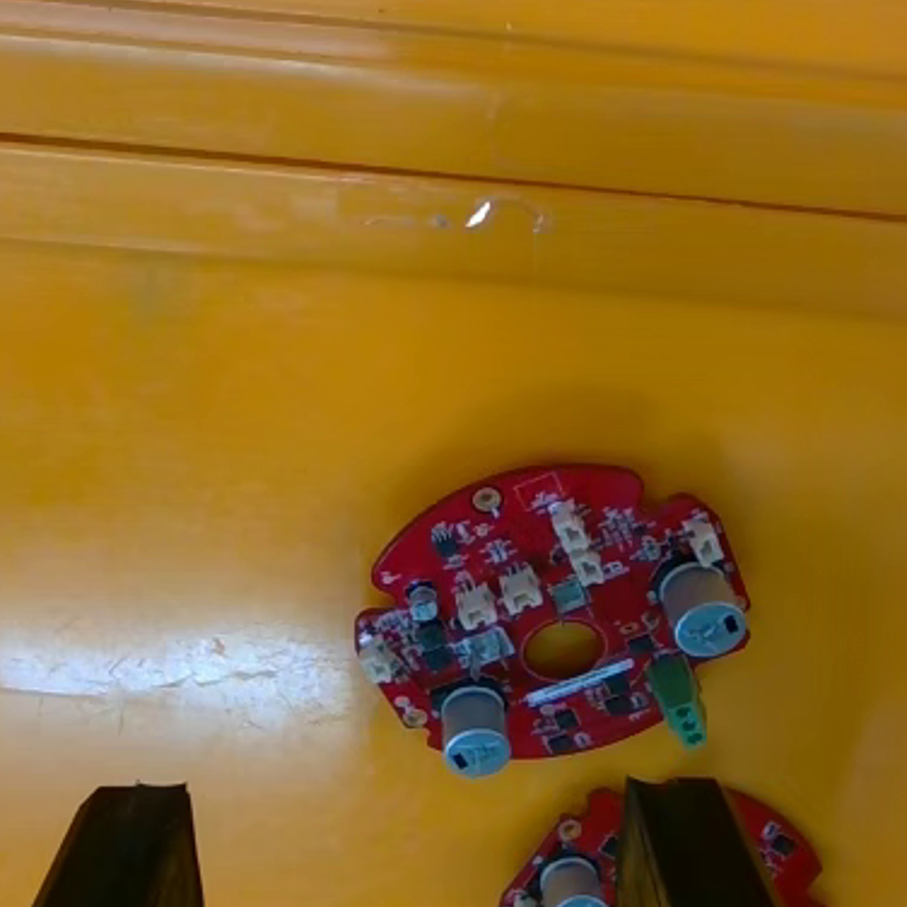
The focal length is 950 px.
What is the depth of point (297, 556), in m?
0.234
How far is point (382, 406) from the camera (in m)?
0.220
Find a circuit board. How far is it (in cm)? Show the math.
Position in the image: (474, 584)
Edges: (367, 674), (729, 547)
Apparent span = √((729 - 367)² + (674 - 547)²) = 384 px
Real span ≈ 9.0 cm
Distance from the camera = focal length · real span / apparent span = 950 · 9.0 / 384 = 22.3 cm
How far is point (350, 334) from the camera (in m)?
0.214
